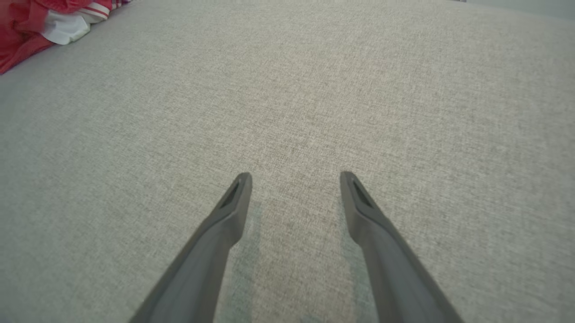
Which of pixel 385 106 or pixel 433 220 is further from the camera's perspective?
pixel 385 106

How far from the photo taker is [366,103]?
151 millimetres

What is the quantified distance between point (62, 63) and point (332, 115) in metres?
0.328

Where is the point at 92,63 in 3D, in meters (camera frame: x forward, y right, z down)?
(0.237, -0.217, -0.109)

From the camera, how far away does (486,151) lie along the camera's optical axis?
4.81 inches

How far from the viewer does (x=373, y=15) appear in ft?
0.735

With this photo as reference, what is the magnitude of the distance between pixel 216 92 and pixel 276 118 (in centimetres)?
6.0

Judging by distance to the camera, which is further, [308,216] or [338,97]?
[338,97]

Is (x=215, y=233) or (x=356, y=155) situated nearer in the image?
(x=215, y=233)

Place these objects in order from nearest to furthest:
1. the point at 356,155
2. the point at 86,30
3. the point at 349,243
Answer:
the point at 349,243, the point at 356,155, the point at 86,30

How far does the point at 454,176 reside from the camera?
0.117m

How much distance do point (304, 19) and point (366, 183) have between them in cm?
19.6

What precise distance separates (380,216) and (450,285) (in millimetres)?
52

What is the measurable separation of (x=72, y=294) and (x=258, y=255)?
11.6cm

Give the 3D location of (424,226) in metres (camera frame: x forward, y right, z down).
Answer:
(0.106, 0.067, 0.032)

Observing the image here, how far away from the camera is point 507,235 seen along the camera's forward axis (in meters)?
0.099

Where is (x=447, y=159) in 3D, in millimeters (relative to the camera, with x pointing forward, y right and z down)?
(122, 90, 0)

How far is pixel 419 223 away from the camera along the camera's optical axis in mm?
107

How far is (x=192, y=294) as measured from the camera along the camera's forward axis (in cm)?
5.8

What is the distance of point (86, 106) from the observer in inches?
7.70

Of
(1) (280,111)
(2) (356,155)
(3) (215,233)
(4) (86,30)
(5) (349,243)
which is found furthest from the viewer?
(4) (86,30)

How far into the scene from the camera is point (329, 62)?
181 millimetres

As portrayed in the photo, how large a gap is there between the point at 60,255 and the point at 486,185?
0.253 metres
